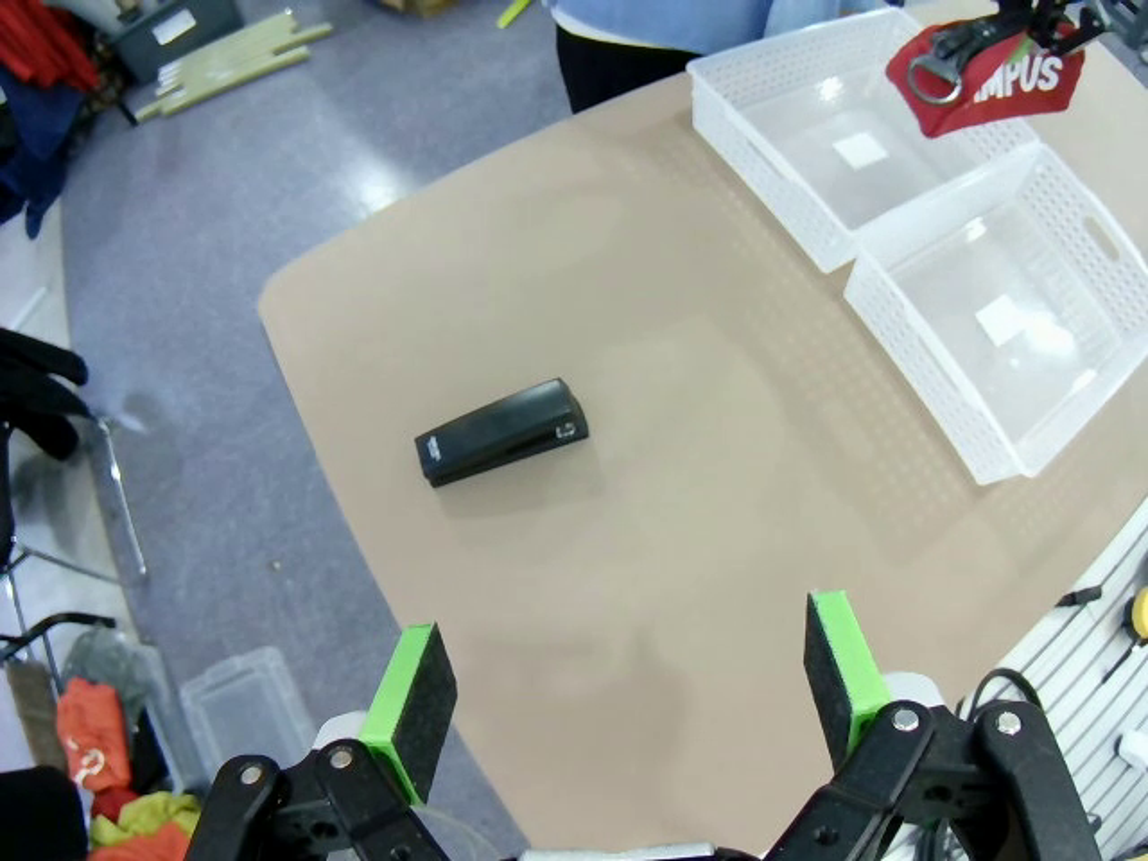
Input: how long the black stapler is?
Output: approximately 11.5 cm
Input: Camera distance of the black stapler?
Output: approximately 42.6 cm
